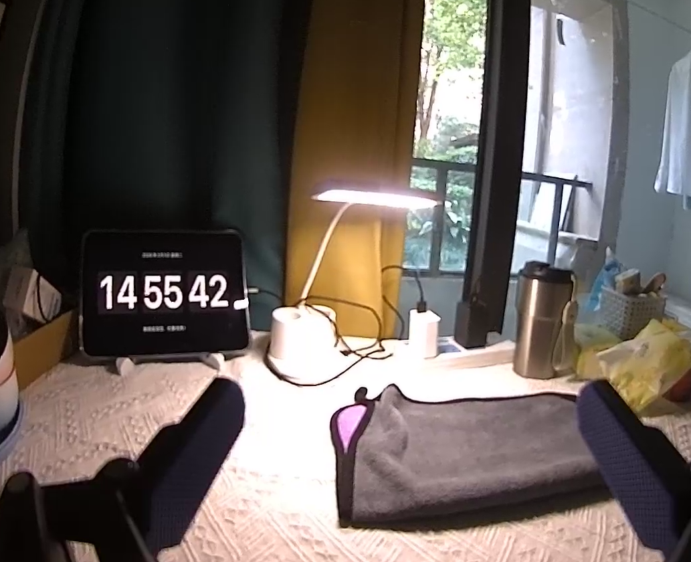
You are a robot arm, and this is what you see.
pixel (366, 311)/the grey towel seen at (464, 455) closer to camera: the grey towel seen at (464, 455)
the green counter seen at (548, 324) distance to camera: not in this picture
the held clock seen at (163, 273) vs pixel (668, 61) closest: no held clock in view
camera range to the tablet clock seen at (164, 302): 53.5 cm
